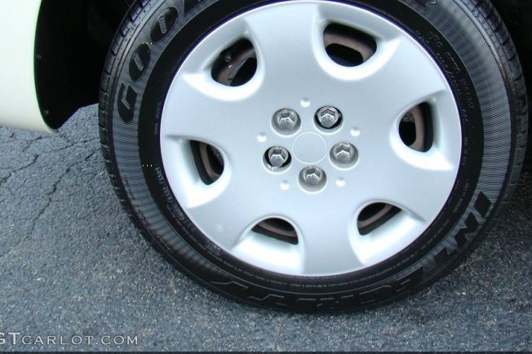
Operator: narrower than 0.8 meters, the wheel cover?
A: Yes B: No
Robot: A
Operator: What's the depth to the goodyear tire located at (312, 113)?
A: 0.6 meters B: 1.3 meters
Robot: B
